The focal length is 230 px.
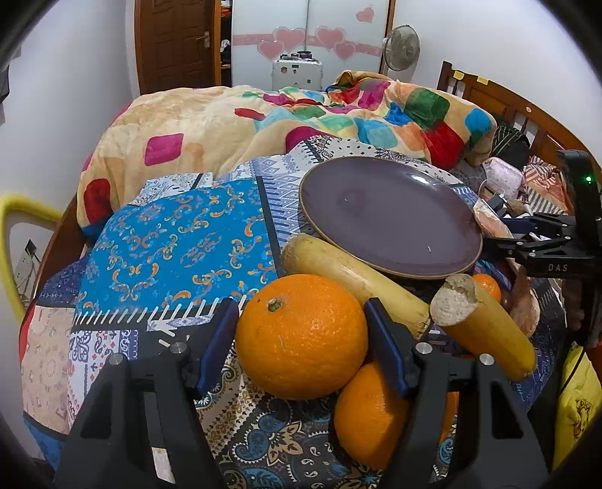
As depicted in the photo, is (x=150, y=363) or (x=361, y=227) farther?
(x=361, y=227)

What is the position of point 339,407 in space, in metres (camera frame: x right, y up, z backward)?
(0.017, -0.075, -0.086)

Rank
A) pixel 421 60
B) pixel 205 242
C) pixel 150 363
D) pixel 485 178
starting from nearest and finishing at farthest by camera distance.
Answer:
1. pixel 150 363
2. pixel 205 242
3. pixel 485 178
4. pixel 421 60

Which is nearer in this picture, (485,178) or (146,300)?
(146,300)

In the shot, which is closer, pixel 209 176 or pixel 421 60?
pixel 209 176

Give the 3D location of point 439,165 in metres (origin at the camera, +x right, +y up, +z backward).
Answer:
(0.381, 0.213, -0.533)

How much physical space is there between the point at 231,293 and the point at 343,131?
475 mm

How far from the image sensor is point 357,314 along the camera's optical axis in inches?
3.86

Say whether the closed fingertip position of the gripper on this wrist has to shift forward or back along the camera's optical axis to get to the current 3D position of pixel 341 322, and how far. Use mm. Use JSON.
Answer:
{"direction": "back", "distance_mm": 39}

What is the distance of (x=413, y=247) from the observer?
7.45 inches

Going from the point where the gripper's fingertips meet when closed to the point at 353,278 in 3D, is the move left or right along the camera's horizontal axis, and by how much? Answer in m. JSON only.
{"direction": "right", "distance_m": 0.031}

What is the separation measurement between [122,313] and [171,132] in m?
0.447

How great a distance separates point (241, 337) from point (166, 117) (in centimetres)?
60.2

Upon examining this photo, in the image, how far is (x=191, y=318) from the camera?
0.467ft

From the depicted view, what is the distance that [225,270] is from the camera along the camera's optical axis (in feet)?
0.570

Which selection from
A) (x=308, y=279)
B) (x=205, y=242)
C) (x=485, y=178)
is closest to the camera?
(x=308, y=279)

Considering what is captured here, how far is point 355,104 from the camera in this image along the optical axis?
32.32 inches

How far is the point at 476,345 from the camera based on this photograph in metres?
0.089

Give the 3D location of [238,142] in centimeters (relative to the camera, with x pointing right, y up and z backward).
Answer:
(-13.0, 20.6, -43.2)

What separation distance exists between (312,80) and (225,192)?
1577 mm

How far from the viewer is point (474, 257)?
0.524 feet

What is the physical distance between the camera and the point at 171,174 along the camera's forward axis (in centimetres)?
38.4

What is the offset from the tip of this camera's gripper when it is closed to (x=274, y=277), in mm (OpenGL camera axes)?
(-20, 9, -42)

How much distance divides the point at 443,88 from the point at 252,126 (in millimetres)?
1564

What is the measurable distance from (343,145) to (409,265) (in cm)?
31.8

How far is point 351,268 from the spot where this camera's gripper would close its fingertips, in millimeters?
37

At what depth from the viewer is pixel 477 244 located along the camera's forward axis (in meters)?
0.174
